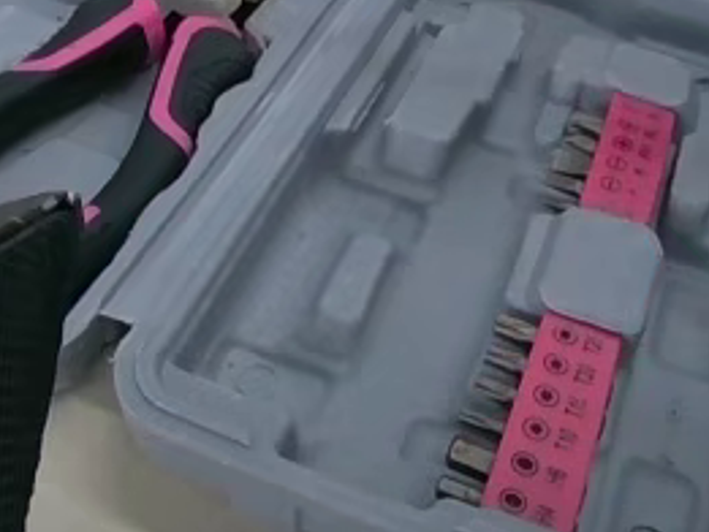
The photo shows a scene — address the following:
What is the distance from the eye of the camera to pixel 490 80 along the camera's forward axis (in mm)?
264

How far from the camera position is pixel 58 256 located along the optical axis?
93 millimetres

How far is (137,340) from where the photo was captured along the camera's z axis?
0.645 feet

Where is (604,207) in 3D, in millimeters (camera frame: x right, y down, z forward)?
(54, -13, 233)

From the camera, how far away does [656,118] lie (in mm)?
257

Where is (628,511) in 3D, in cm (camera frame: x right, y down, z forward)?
(4.8, 4.3, 19.3)

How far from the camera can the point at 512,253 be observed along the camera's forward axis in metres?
0.233

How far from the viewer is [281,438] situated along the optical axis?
0.619 ft

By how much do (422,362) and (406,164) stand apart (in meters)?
0.053

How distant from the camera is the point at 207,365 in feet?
0.672

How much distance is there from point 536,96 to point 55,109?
11.8 centimetres

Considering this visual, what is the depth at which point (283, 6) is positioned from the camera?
277mm

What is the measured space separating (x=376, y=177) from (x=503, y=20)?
0.229 feet

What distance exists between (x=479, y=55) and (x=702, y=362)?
98 mm

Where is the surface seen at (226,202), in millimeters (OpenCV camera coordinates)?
(-27, -14, 224)

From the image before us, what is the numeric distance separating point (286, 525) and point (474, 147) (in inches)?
4.16

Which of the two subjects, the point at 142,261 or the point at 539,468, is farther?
the point at 142,261

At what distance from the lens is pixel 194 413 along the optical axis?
185 mm

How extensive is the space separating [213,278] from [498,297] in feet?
0.196
